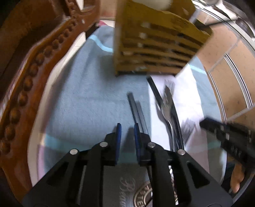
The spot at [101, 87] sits 16.3 centimetres from the camera.
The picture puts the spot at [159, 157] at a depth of 6.3 centimetres.
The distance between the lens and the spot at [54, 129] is 11.0 centimetres.
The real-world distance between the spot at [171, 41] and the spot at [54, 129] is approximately 20.2 centimetres.
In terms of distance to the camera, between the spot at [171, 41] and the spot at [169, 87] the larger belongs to the spot at [169, 87].
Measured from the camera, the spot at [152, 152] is 7.3 centimetres away.
